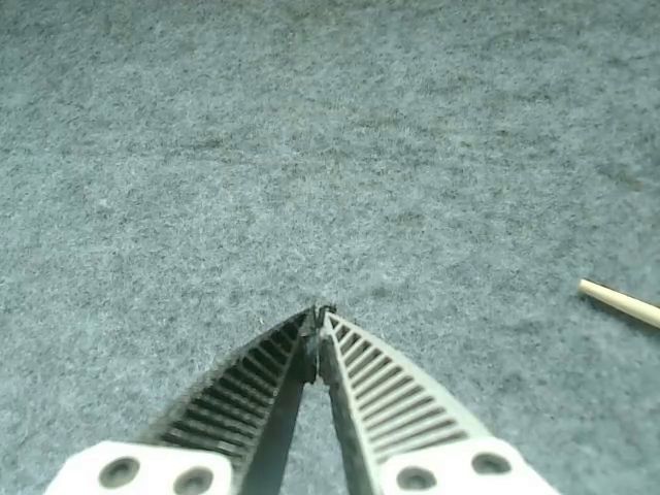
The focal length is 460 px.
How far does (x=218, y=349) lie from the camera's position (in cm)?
17.6

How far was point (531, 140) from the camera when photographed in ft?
0.597

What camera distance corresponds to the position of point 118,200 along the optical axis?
0.699 feet

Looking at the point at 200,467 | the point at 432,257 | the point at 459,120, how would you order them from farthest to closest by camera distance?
1. the point at 459,120
2. the point at 432,257
3. the point at 200,467

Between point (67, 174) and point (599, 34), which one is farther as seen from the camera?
point (67, 174)

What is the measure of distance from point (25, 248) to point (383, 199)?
164mm

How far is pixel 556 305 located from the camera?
156mm

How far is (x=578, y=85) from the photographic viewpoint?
187 millimetres

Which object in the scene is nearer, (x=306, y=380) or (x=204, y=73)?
(x=306, y=380)

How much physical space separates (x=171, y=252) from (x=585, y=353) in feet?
0.521

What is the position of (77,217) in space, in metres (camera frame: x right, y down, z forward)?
(-0.115, -0.013, 0.214)

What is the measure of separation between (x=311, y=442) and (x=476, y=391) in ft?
0.187

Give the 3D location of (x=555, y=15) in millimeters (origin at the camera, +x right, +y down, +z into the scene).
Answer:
(98, -100, 203)

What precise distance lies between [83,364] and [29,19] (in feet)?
0.749

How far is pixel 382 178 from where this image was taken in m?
0.189

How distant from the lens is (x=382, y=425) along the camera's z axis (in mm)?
86

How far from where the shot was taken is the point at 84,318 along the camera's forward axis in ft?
0.630

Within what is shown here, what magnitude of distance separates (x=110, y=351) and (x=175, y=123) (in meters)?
0.109

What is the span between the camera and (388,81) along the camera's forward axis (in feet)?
0.682

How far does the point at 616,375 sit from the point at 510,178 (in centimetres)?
7.6

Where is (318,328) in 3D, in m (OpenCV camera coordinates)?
(-0.003, 0.022, 0.125)

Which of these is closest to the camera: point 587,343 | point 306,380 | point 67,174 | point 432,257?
point 306,380

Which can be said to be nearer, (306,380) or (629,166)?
(306,380)
